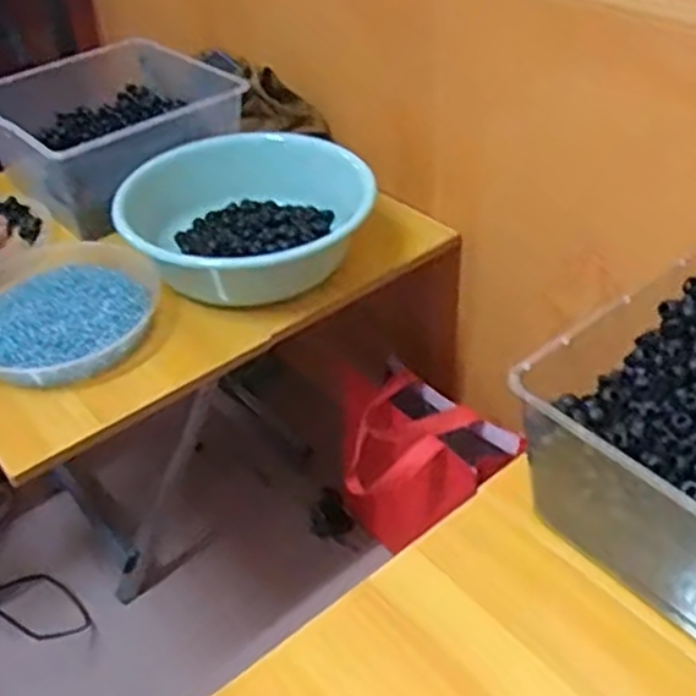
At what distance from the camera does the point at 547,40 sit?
2.772ft

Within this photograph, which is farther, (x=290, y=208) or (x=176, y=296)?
(x=290, y=208)

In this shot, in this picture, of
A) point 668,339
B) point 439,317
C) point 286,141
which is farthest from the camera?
point 439,317

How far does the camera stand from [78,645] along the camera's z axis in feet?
3.707

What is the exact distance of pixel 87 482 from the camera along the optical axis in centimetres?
133.3

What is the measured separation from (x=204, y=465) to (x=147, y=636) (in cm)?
23.8

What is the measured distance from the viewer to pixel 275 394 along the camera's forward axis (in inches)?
44.28

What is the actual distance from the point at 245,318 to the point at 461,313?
321mm

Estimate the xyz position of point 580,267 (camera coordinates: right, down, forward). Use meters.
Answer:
(0.259, -0.092, 0.947)

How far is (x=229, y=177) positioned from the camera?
101.3 cm

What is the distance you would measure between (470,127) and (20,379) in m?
0.576

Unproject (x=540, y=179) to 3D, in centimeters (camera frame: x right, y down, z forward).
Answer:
(21.7, -19.2, 94.3)

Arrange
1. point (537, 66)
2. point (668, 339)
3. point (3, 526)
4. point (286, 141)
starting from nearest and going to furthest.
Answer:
point (668, 339)
point (537, 66)
point (286, 141)
point (3, 526)

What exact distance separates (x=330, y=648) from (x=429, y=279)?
1.828 feet

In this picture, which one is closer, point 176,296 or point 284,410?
point 176,296

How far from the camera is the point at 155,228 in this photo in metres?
1.007

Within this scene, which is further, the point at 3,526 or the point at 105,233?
the point at 3,526

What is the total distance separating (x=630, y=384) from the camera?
2.291ft

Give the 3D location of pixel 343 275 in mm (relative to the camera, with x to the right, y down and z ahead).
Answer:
(-6, -83, 942)

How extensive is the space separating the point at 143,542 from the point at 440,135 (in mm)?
678

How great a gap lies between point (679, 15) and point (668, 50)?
3.5 centimetres

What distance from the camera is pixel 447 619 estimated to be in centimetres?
64.6

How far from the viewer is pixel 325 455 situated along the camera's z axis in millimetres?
1204
